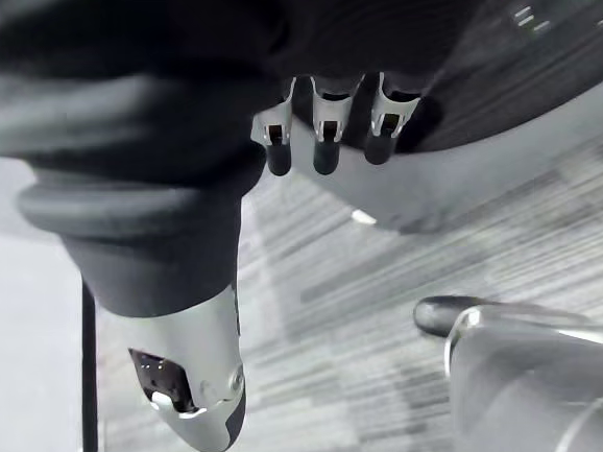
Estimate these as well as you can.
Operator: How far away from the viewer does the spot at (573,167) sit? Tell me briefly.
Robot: Depth: 20.1 inches.
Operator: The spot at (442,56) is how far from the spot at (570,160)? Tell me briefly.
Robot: 23.3 inches or so.
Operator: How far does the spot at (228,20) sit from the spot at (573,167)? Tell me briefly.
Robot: 25.1 inches or so.
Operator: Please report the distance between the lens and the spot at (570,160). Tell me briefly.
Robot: Roughly 20.3 inches from the viewpoint.
